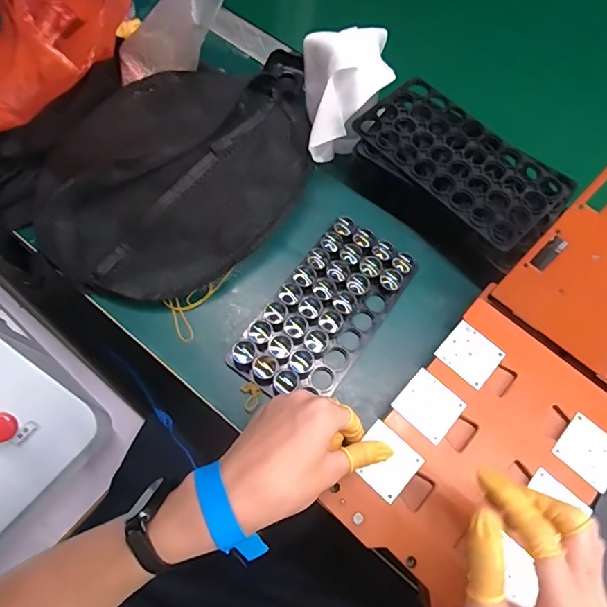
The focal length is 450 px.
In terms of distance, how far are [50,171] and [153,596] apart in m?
0.47

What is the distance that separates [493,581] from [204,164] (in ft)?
1.35

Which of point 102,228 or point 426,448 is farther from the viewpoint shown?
point 102,228

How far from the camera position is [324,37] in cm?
41.7

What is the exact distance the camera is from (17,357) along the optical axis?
0.46m

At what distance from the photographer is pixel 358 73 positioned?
1.338 feet

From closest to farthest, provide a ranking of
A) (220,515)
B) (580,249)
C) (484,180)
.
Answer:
1. (220,515)
2. (580,249)
3. (484,180)

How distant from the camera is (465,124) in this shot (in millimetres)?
448

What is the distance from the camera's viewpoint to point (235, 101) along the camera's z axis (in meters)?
0.48

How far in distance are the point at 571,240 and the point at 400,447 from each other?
0.703 ft

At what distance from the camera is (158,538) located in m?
0.30

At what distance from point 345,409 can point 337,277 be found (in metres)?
0.14

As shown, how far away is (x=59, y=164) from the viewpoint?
0.47 metres

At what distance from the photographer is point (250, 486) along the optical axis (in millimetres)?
296

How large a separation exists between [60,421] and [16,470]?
0.206 feet

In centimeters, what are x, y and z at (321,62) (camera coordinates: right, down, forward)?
(1.7, -22.7, 42.0)

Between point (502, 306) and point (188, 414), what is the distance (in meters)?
0.52

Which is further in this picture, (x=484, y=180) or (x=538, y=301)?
(x=484, y=180)

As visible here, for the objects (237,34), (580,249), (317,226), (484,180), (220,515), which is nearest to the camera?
(220,515)

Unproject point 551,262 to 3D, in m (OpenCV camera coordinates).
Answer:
(0.203, -0.033, 0.366)

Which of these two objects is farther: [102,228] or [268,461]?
[102,228]

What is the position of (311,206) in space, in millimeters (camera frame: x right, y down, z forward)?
(9, -107, 491)

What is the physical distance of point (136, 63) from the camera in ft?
1.67
